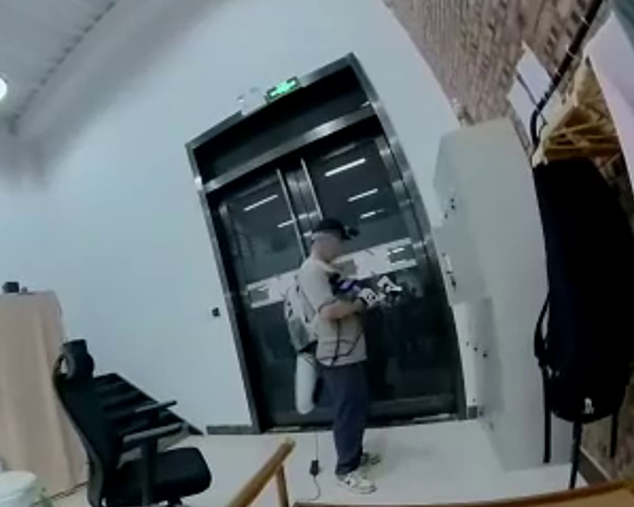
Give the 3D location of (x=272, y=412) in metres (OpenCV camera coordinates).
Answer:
(-0.372, 1.611, 3.066)

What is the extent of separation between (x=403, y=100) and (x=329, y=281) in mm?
1987

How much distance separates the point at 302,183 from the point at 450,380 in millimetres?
2242

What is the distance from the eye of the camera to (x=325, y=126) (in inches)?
126.95

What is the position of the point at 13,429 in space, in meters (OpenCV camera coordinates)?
(-2.144, 1.211, 1.369)

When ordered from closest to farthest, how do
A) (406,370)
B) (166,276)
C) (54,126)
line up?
(406,370)
(166,276)
(54,126)

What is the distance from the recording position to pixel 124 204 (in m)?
3.63

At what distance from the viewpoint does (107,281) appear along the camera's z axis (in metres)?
3.55

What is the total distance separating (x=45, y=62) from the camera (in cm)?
377.5

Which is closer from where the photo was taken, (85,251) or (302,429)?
(302,429)

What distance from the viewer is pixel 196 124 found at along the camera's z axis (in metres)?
3.53

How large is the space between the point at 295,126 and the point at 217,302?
1.97 metres

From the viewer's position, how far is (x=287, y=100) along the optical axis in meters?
3.40

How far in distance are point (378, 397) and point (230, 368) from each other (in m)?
1.49

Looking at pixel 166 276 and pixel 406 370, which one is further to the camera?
pixel 166 276

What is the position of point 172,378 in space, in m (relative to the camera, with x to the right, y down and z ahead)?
(-1.578, 1.396, 3.202)

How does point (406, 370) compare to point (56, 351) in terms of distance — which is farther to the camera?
point (406, 370)

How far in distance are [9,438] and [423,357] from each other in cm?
349.6

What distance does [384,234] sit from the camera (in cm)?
313.9

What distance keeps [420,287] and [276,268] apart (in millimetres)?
1344

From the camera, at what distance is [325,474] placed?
6.281ft

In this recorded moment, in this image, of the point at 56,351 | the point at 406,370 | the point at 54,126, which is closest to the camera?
the point at 56,351

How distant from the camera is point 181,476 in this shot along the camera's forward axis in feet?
3.38
